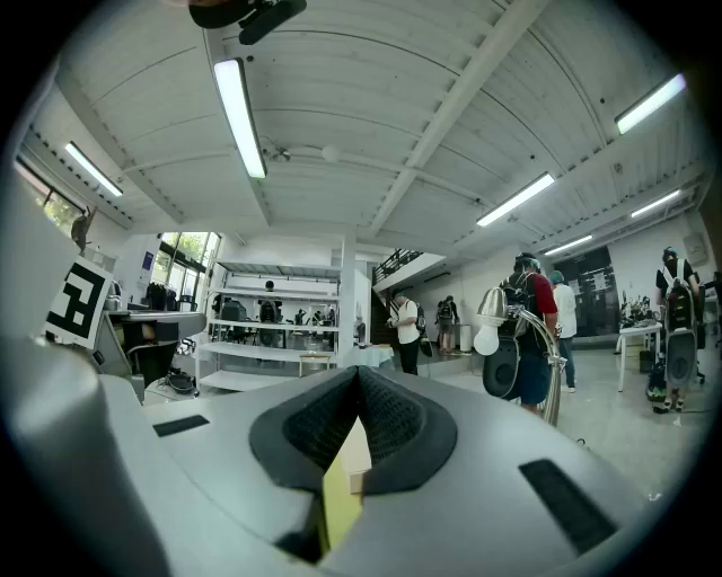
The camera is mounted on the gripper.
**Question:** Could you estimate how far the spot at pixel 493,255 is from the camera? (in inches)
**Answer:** 138.8 in

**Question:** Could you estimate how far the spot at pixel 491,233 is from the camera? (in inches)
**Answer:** 113.3 in

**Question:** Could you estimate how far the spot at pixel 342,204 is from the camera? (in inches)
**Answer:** 97.9 in

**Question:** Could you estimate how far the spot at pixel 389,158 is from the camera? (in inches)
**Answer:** 64.8 in

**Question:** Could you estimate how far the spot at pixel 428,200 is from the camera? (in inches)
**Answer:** 89.4 in

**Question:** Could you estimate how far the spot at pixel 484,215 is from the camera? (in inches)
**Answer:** 76.5 in

